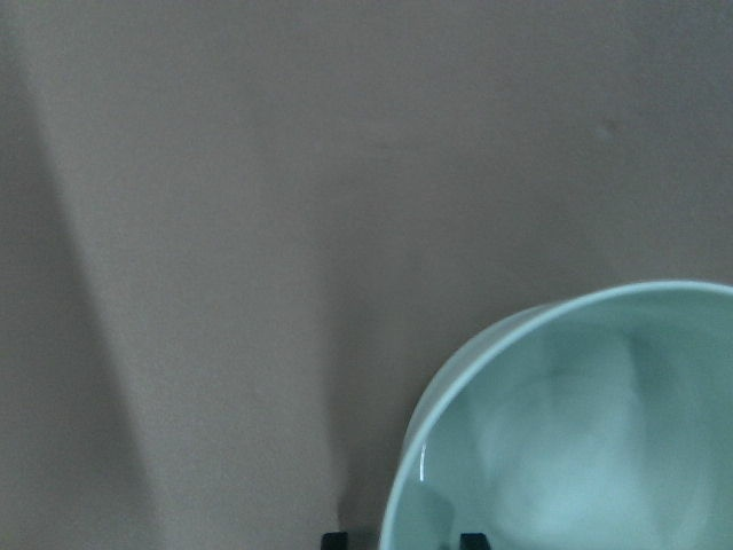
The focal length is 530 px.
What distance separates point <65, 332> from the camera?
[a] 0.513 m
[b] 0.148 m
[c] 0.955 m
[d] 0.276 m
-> b
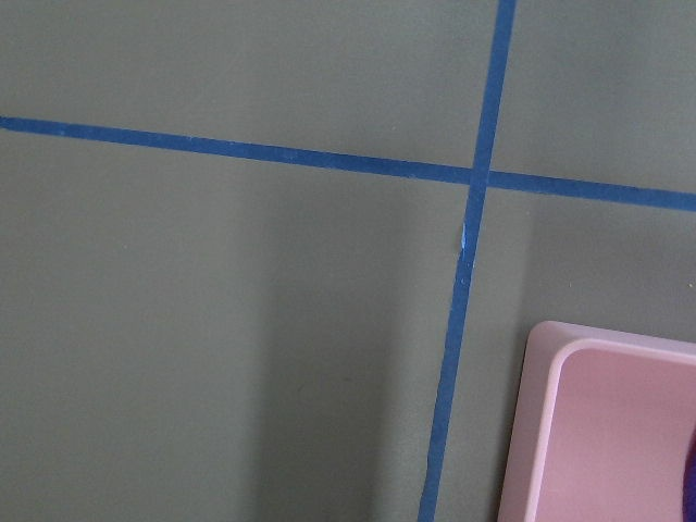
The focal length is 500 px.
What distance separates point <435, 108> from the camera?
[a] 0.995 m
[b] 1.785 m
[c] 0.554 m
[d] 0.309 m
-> d
